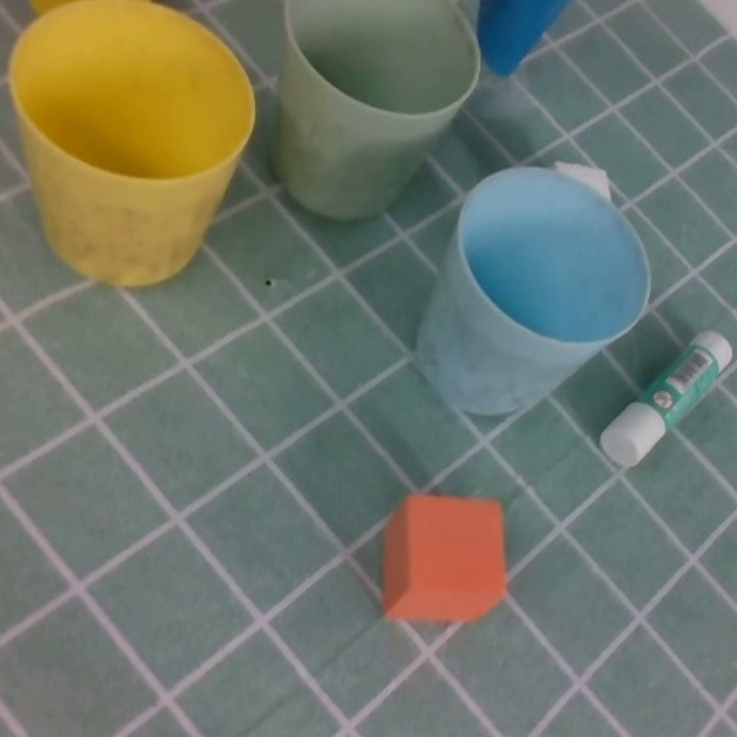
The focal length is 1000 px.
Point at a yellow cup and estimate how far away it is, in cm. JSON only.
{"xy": [128, 136], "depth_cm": 39.3}
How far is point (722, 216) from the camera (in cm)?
53.3
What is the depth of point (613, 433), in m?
0.430
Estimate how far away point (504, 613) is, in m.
0.390
